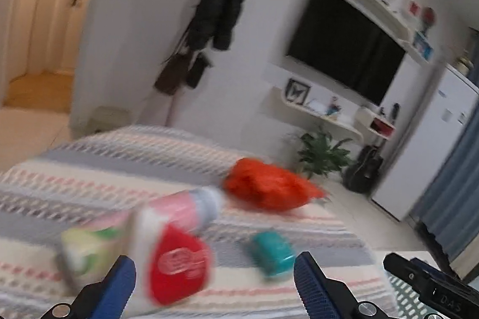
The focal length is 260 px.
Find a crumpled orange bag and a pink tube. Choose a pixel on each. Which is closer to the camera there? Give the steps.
Crumpled orange bag: at (266, 187), depth ≈ 33.1 cm
Pink tube: at (191, 208), depth ≈ 25.4 cm
Compare the depths: 25.4 < 33.1
Closer to the camera: pink tube
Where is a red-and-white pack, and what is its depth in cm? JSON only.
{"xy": [174, 271], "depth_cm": 18.5}
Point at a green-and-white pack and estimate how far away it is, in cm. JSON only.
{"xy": [86, 254], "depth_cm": 16.6}
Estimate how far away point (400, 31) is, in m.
1.501
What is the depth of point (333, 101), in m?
1.903
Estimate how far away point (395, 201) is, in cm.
223.8
